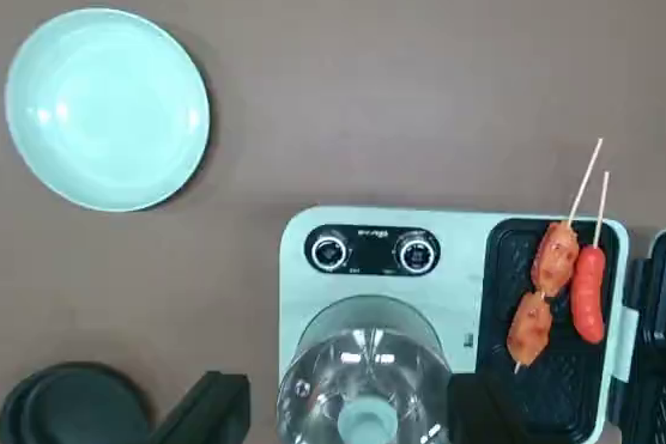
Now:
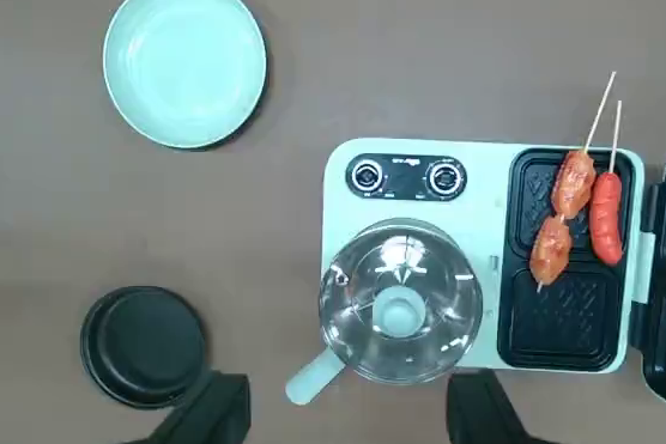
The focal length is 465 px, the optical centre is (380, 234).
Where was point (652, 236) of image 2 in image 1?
[635, 313]
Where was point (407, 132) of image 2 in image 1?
[373, 191]
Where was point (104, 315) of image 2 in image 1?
[27, 399]
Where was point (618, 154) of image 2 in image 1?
[603, 227]
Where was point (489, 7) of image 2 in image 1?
[463, 53]
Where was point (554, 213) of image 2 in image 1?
[533, 289]
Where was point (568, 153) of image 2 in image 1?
[550, 225]
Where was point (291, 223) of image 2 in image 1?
[244, 291]
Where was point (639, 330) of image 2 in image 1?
[618, 408]
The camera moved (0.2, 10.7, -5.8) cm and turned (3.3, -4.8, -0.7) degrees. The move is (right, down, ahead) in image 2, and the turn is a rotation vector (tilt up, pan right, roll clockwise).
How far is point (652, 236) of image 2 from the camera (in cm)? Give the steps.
Match in image 1: (635, 313)
Lens distortion: small
Without the rotation = (635, 313) rotated by (-3.3, 4.8, 0.7) degrees = (691, 349)
Parallax in y = 349 − 236 = 113 px
Pixels from centre = 349 − 234 = 115 px
Depth = (focal length × move down − pixels from centre × move ahead) / parallax = (465 × 10.7 − 115 × (-5.8)) / 113 = (4975.5 − (-667)) / 113 = 5642.5 / 113 = 49.9 cm
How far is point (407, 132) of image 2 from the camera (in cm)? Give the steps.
Match in image 1: (373, 191)
Lens distortion: small
Without the rotation = (373, 191) rotated by (-3.3, 4.8, 0.7) degrees = (412, 218)
Parallax in y = 218 − 132 = 86 px
Pixels from centre = 218 − 234 = -16 px
Depth = (focal length × move down − pixels from centre × move ahead) / parallax = (465 × 10.7 − (-16) × (-5.8)) / 86 = (4975.5 − 92.8) / 86 = 4882.7 / 86 = 56.8 cm
